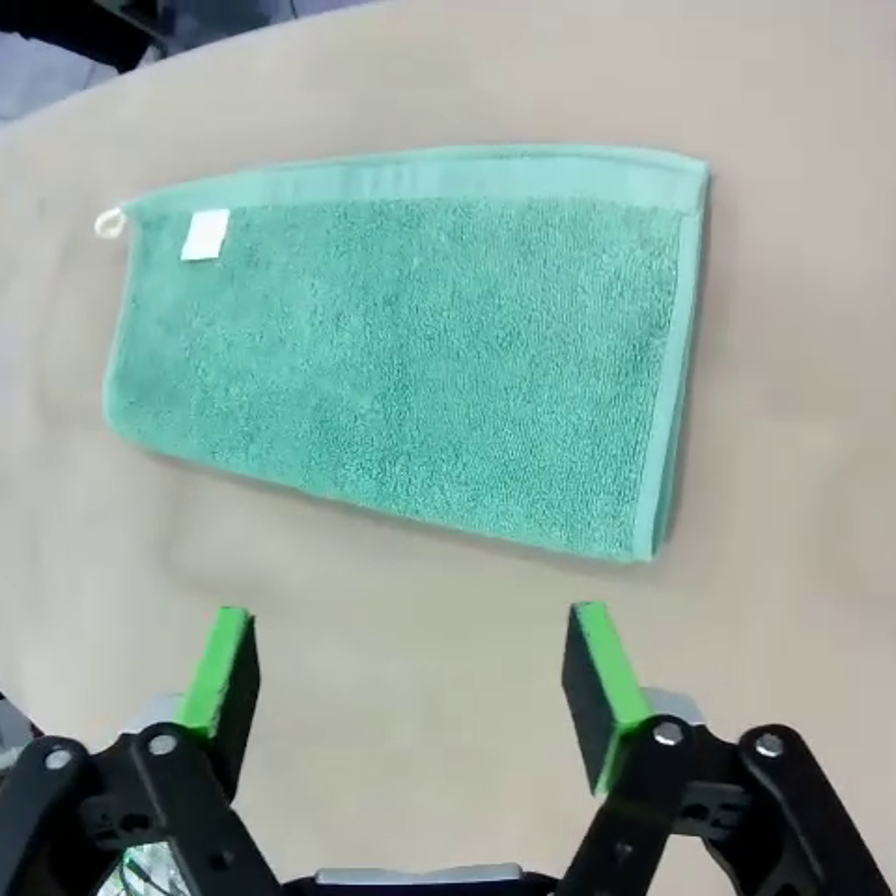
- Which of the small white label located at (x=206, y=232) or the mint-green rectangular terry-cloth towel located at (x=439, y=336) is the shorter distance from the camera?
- The mint-green rectangular terry-cloth towel.
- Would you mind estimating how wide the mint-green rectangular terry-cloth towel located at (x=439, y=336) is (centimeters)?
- About 17.6 centimeters.
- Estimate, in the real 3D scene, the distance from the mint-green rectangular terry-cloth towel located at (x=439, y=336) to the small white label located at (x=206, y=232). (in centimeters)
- About 17.3 centimeters.
